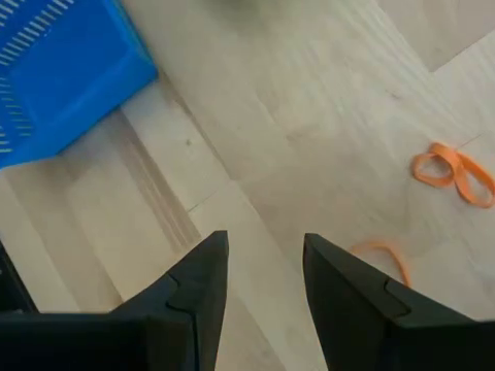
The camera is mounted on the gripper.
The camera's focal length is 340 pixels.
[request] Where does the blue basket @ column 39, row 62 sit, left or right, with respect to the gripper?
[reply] left
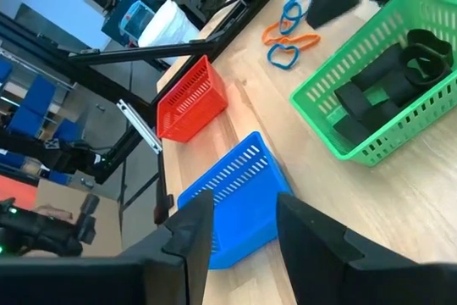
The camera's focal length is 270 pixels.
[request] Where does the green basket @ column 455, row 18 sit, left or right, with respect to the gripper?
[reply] right
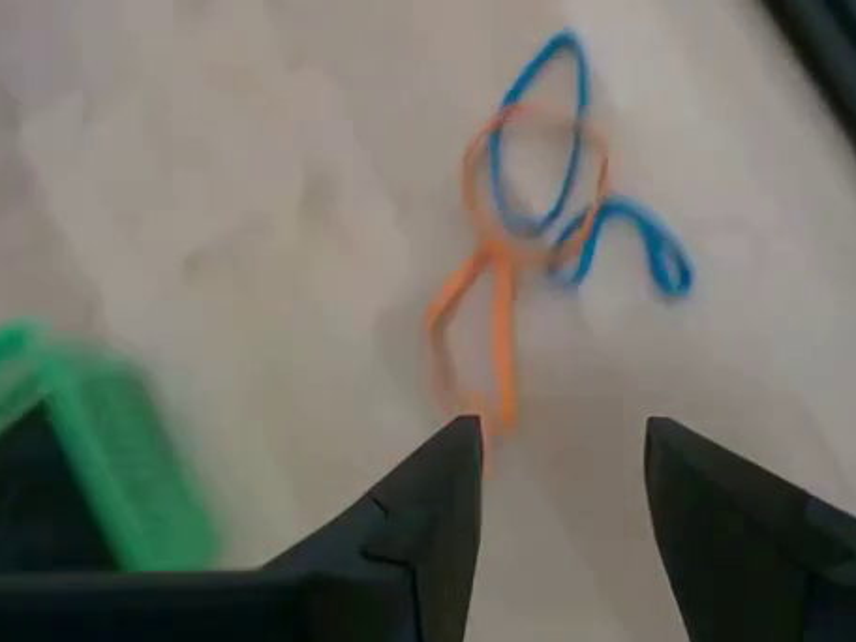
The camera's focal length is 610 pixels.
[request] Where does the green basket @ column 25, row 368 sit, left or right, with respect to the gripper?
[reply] left
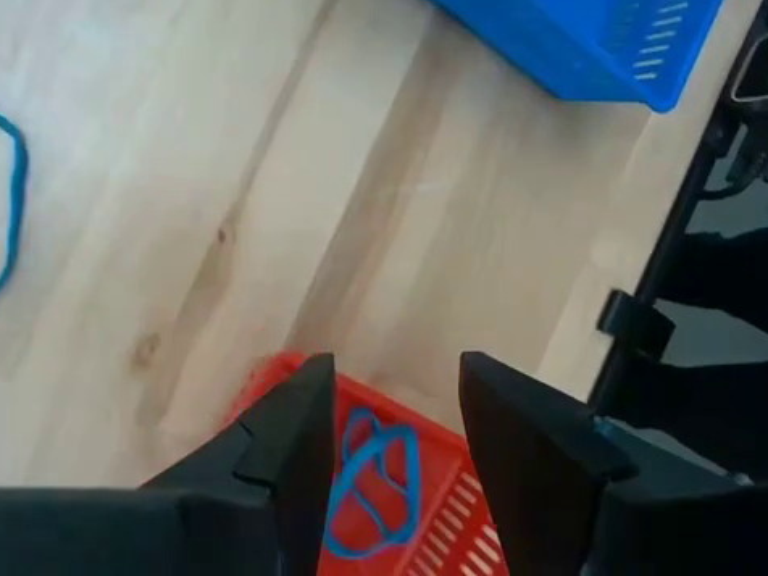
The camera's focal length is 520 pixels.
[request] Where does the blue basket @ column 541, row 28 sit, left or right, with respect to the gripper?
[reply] right
